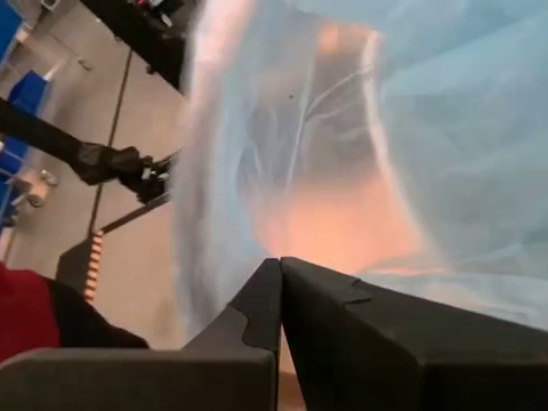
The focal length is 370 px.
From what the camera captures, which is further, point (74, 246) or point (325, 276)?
point (74, 246)

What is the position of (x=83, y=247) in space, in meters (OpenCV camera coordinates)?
(-1.348, 0.295, 2.506)

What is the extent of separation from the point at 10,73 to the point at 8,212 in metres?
1.88

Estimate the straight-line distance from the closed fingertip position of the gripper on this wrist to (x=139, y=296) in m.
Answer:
2.04

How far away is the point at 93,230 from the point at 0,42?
8.096 ft

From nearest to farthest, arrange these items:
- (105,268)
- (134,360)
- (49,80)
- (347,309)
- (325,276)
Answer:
(134,360), (347,309), (325,276), (105,268), (49,80)

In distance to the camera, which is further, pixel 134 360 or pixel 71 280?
pixel 71 280

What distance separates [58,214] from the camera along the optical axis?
3.02 meters

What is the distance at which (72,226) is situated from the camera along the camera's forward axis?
2.78m

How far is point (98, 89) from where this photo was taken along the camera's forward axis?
12.118 ft

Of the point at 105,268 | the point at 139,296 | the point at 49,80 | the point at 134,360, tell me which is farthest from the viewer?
the point at 49,80

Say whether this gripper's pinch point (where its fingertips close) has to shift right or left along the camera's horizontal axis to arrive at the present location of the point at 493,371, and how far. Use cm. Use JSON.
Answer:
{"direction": "right", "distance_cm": 2.0}

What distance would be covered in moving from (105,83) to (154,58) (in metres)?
3.64

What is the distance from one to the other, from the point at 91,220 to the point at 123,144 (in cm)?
66.3

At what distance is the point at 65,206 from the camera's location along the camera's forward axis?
3.02 meters

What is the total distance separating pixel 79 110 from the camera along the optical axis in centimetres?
375.6

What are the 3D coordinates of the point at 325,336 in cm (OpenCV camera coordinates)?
(0.9, 2.2, 6.4)

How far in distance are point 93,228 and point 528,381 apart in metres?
2.88

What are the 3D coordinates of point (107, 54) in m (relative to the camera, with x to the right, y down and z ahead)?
(-1.872, -1.704, 4.009)

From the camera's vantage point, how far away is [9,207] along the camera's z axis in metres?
3.22

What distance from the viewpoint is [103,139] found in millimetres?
3091

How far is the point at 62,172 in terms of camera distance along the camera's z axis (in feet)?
11.11

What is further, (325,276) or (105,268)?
(105,268)

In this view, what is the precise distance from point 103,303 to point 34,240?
4.818 feet

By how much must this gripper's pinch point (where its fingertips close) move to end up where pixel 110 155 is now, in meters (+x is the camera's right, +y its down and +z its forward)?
(-0.312, -0.113, 0.566)

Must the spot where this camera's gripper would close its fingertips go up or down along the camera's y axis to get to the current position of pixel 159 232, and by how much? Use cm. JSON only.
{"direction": "down", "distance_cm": 13.7}

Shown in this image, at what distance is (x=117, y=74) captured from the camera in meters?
3.57
